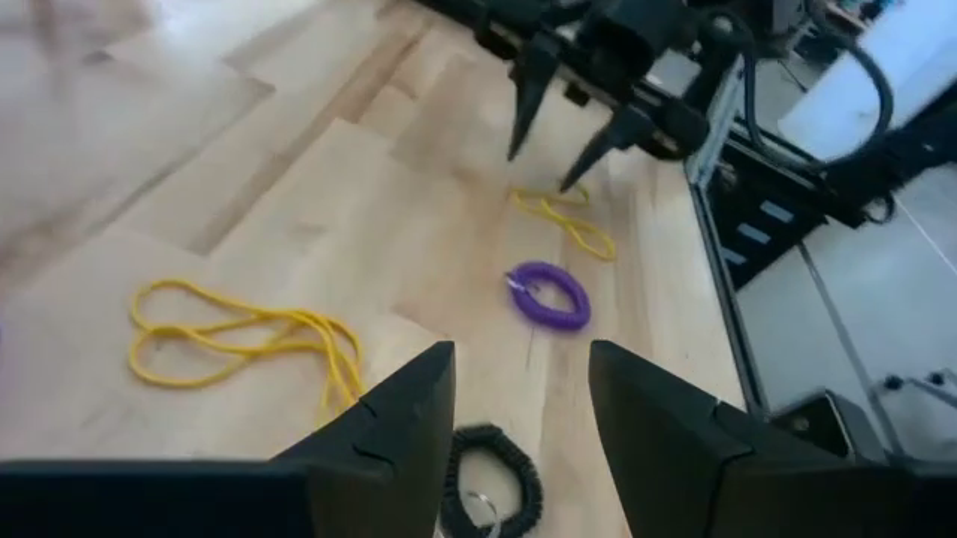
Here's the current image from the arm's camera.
If you slide a card upward over the picture from the bottom, which of the purple coil at (536, 271) or the black coil at (483, 438) disappears later?
=> the purple coil
If pixels are streamed from the bottom row upward, does the purple coil at (536, 271) arrive before the black coil at (483, 438)?
=> no
